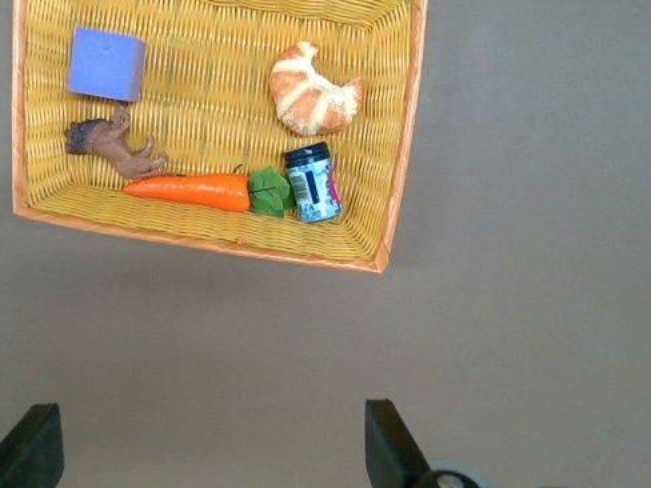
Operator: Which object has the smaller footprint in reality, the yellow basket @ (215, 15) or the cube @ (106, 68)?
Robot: the cube
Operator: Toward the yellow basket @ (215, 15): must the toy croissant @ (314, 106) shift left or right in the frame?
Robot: left
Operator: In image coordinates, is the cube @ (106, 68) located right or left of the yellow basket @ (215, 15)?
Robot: left
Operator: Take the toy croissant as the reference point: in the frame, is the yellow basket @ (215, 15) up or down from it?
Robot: up
